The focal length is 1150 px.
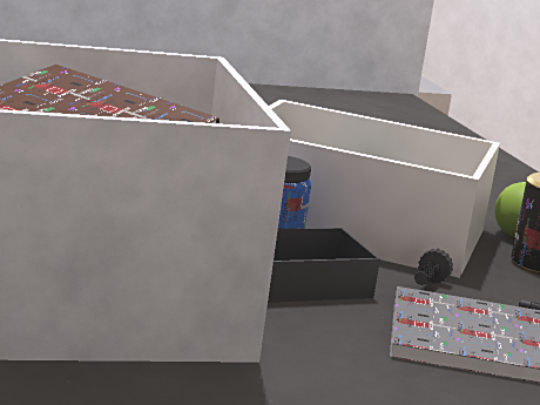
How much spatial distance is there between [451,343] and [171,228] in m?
0.309

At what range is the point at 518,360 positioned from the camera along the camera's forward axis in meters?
1.090

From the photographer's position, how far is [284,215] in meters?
1.279

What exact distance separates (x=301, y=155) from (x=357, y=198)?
0.084 m

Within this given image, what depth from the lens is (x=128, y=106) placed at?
110.2cm

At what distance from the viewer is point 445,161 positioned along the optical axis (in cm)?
149.6

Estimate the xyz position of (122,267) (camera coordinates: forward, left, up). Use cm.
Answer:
(99.0, 12.7, -5.6)

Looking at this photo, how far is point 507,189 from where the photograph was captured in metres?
1.482

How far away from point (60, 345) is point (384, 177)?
478 mm

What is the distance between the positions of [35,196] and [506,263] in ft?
2.173

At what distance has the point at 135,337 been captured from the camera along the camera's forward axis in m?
1.014

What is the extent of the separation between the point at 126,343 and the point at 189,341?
0.186ft

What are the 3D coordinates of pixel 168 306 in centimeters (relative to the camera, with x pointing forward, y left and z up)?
(101.2, 8.9, -9.2)

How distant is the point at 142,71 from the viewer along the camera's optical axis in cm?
123.5

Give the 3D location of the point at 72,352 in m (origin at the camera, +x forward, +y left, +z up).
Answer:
(1.005, 0.173, -0.131)

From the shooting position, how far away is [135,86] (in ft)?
4.064

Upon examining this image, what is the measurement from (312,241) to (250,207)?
304 mm

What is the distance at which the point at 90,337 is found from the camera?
1.004 meters
